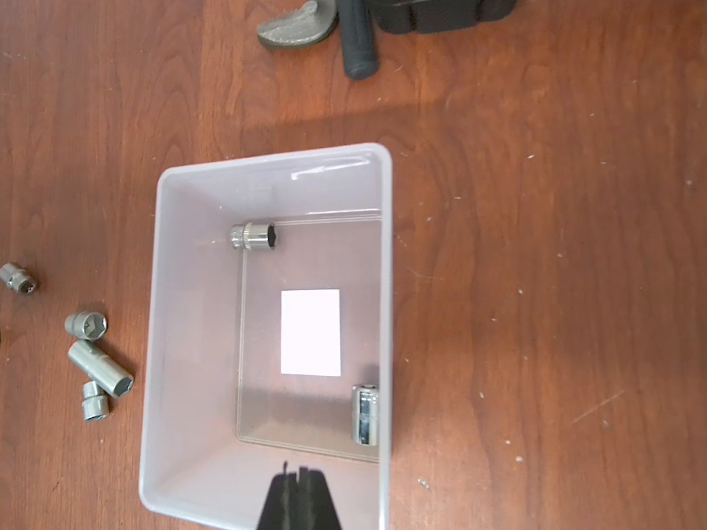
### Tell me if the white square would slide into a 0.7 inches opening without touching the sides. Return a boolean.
false

